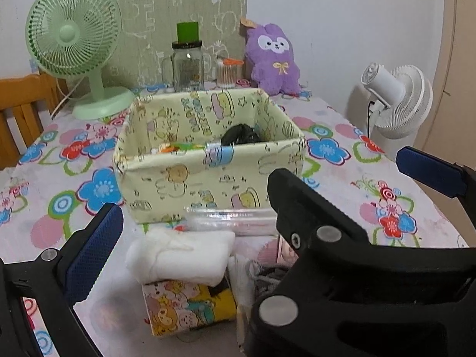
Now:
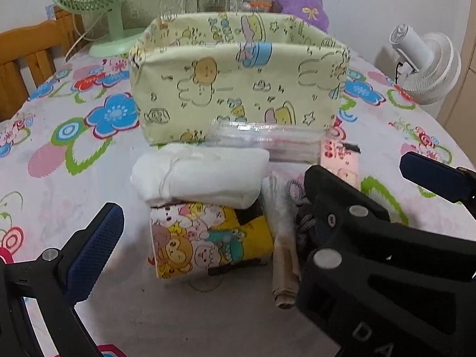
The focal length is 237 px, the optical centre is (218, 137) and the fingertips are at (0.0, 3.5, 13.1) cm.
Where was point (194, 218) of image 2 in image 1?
[176, 292]
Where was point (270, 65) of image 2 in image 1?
[233, 163]
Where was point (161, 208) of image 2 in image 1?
[151, 284]
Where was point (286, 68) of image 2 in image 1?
[247, 163]
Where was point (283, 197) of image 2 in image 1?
[243, 274]
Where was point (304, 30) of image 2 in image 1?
[269, 109]
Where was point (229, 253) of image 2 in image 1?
[204, 317]
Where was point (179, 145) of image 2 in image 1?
[161, 230]
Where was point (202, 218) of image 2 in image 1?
[183, 292]
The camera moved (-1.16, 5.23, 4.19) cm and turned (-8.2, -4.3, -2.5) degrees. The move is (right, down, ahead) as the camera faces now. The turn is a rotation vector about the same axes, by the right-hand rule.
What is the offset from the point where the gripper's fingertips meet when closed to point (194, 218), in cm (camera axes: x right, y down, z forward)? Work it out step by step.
Same point in image 1: (176, 292)
Lens distortion: too large to triangulate
Depth by eye: about 14.6 cm
Right of the camera: about -1.5 cm
Down from the camera: about 5.2 cm
Offset = (right, down, depth) - fingertips = (-1.5, 5.2, 14.6) - (0.0, 3.5, 13.1) = (-1.5, 1.7, 1.5) cm
Between the fingers? no
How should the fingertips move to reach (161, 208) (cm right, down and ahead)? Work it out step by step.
Same point in image 1: (151, 284)
Lens distortion: too large to triangulate
Depth by eye: about 15.1 cm
Right of the camera: about -3.8 cm
Down from the camera: about 4.7 cm
Offset = (right, down, depth) - fingertips = (-3.8, 4.7, 15.1) - (0.0, 3.5, 13.1) = (-3.8, 1.2, 2.0) cm
Between the fingers? no
